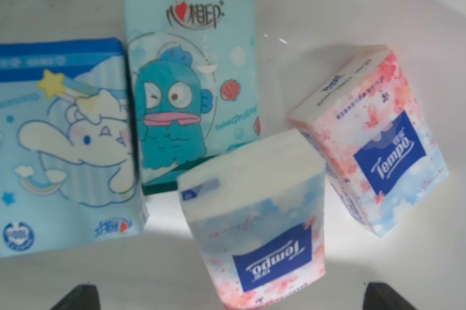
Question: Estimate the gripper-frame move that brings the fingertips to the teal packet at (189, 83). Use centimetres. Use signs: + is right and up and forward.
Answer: -1.6, 5.5, 4.4

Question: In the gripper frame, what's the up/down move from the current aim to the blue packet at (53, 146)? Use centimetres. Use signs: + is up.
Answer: 3.9

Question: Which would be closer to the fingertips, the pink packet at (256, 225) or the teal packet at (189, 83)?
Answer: pink packet

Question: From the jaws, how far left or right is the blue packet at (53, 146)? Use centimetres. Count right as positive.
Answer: -6.3

